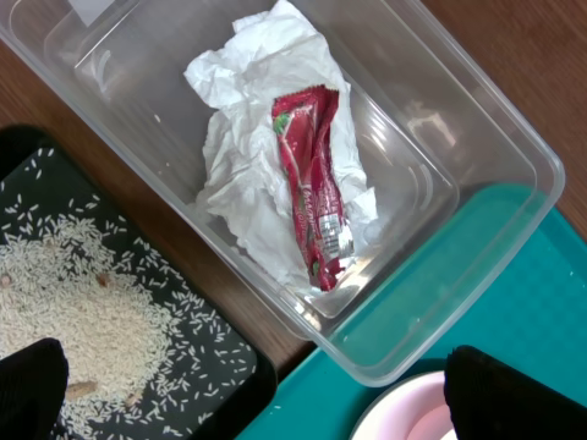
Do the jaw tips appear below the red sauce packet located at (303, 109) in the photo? Yes.
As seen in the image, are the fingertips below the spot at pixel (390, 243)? Yes.
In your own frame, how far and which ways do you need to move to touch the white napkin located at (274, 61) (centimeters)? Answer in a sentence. For the jaws to reach the white napkin, they need to travel 1.2 cm to the right, 5.0 cm up and 24.0 cm forward.
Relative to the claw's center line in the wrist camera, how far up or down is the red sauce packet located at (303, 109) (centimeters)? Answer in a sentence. The gripper's vertical error to the red sauce packet, expressed in its own frame, is 2.1 cm up.
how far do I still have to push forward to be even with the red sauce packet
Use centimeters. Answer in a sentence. Only counting the approach direction, the red sauce packet is forward of the fingertip plane by 20.9 cm.
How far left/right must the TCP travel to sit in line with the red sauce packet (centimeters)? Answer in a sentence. The horizontal offset in the image from the tool tip to the red sauce packet is 3.1 cm to the right.
